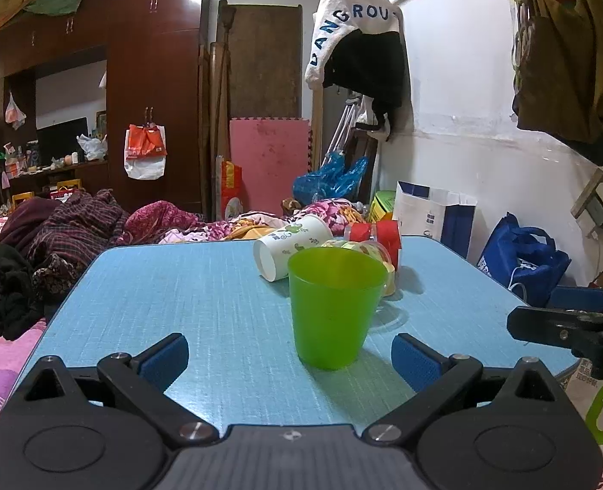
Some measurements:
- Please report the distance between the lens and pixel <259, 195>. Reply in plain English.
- Close to 9.2 ft.
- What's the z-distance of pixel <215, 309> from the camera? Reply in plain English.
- 1.0 ft, roughly.
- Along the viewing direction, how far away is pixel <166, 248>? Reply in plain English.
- 1.4 ft.
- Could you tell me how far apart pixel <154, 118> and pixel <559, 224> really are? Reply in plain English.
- About 8.0 ft.
